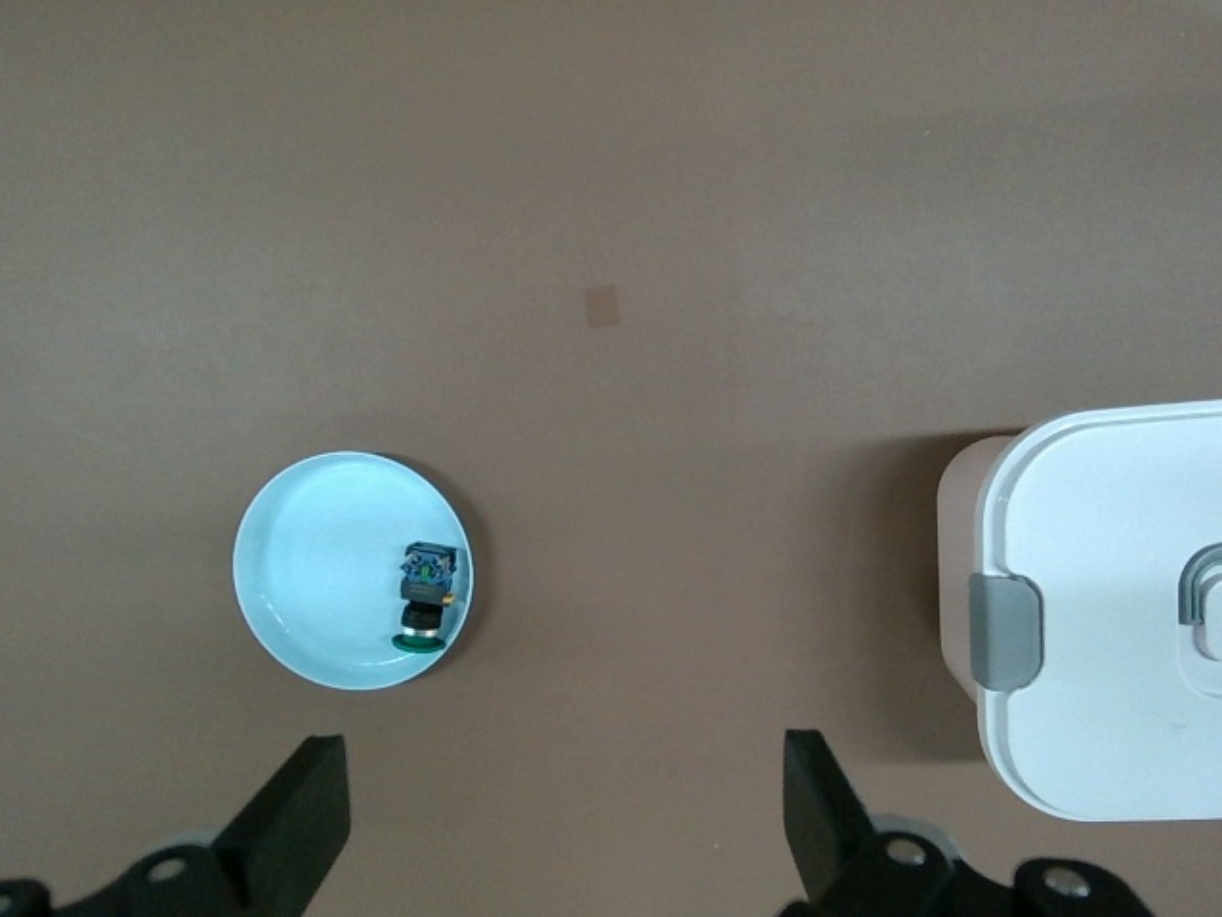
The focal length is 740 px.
Query: Grasp planning: width of the light blue plate?
[a] 34.0 centimetres [b] 63.5 centimetres [c] 18.1 centimetres [d] 9.7 centimetres
Result: [c] 18.1 centimetres
